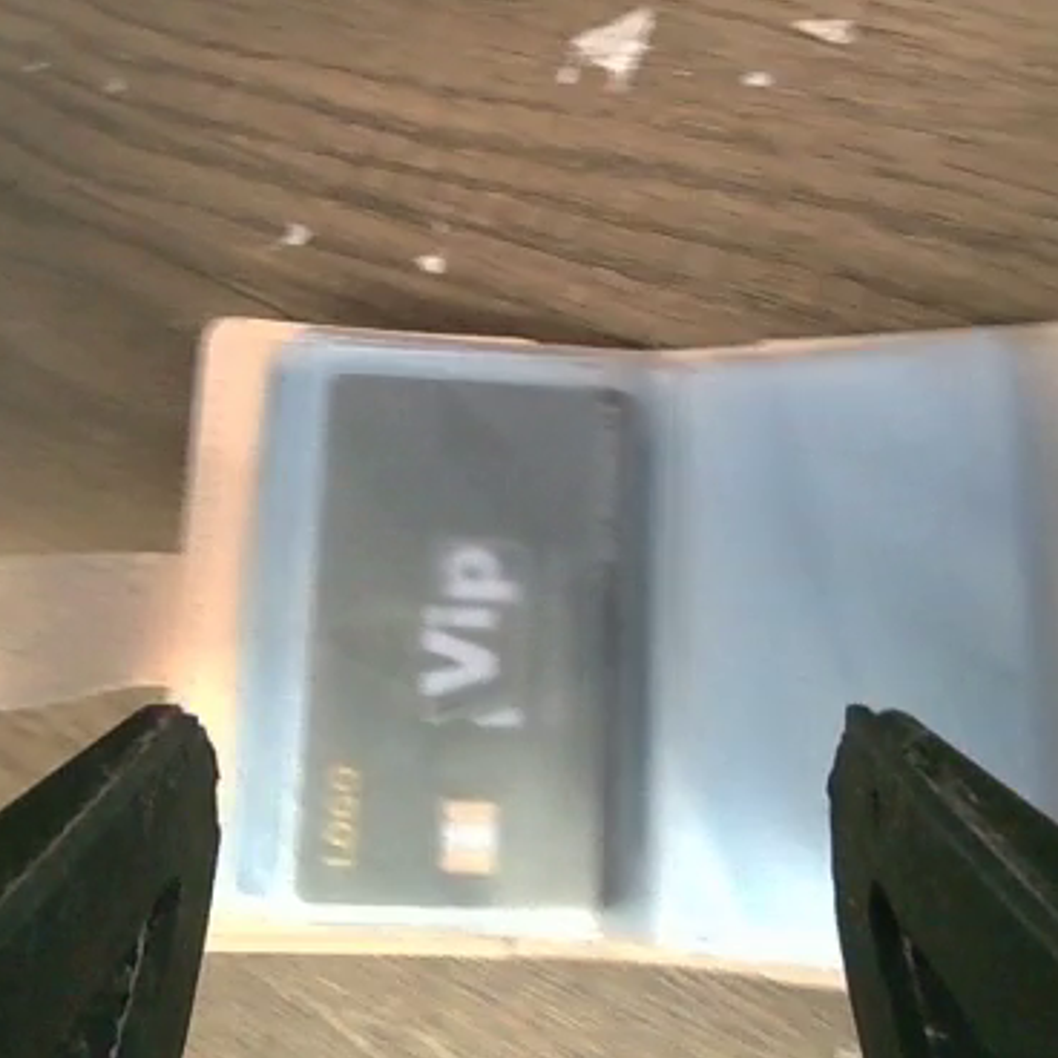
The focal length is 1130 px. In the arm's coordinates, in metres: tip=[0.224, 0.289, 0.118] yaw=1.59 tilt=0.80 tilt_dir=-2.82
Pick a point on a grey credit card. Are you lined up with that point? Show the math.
Grey credit card: pixel (470, 533)
Spot straight below the gripper: (693, 759)
Gap right in the image ≈ -0.033 m
Gap up in the image ≈ 0.036 m
Image right, in the arm's axes = (cos(yaw), sin(yaw)) = (cos(1.59), sin(1.59)) = (-0.019, 1.000)
Image up, in the arm's axes = (-sin(yaw), cos(yaw)) = (-1.000, -0.019)
Move = gap right × image right + gap up × image up = -0.033 × (-0.019, 1.000) + 0.036 × (-1.000, -0.019) = (-0.035, -0.034) m
New position = tip + move = (0.224, 0.289) + (-0.035, -0.034) = (0.189, 0.255) m
Distance to move = √((-0.035)² + (-0.034)²) = 0.049 m
Lined up (within 0.02 m)? 0.049 ≥ 0.02, so no
